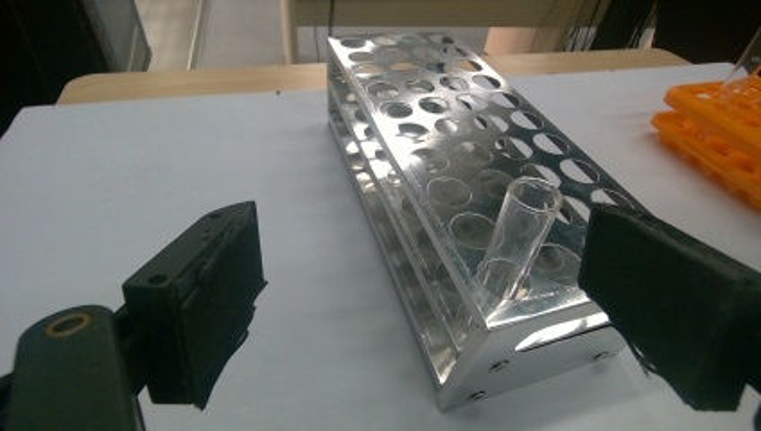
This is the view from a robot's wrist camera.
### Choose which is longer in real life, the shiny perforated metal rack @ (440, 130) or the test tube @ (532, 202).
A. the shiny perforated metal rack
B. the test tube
A.

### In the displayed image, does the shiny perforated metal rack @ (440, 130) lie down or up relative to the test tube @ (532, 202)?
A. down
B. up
B.

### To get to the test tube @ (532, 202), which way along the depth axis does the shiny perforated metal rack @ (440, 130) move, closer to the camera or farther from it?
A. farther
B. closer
B.

